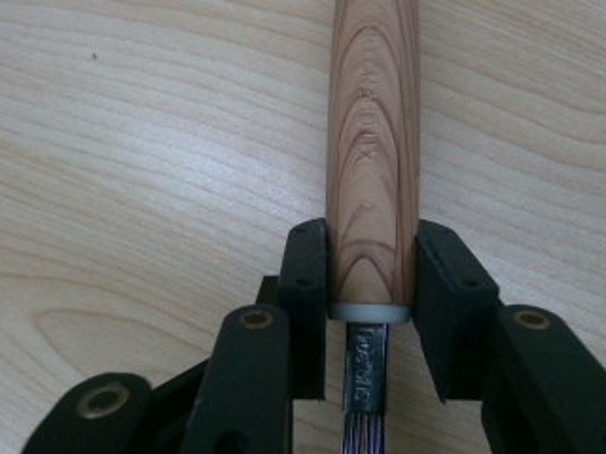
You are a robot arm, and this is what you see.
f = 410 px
The distance from the camera to the wooden-handled utensil at (372,133) comes out to 8.7 centimeters.
In the real scene, the wooden-handled utensil at (372,133) and the point at (294,104) are separated by 5.3 centimeters, point to point.
The point at (59,167) sits 13.9 centimeters from the camera.
